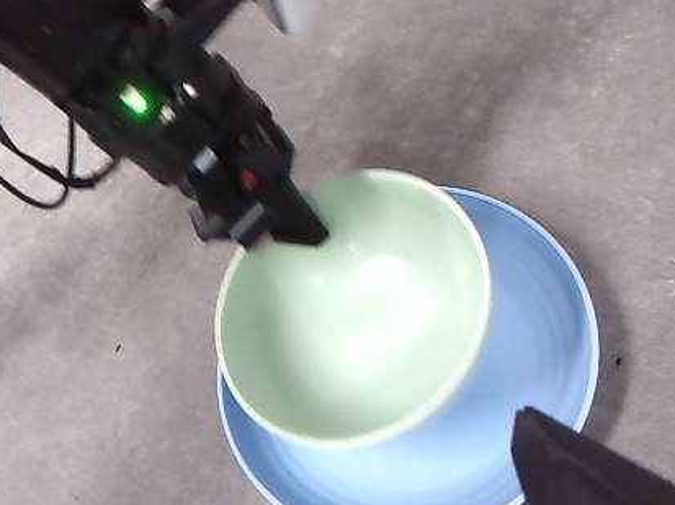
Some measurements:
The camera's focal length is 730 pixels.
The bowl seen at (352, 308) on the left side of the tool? No
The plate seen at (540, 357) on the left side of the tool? No
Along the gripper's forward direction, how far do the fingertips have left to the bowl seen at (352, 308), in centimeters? Around 25.3cm
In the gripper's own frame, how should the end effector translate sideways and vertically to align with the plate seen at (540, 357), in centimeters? Right by 14.8cm and down by 10.8cm
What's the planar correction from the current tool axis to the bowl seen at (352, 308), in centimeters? Right by 5.9cm and down by 9.6cm
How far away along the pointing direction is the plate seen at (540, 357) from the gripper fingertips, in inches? Around 8.7in
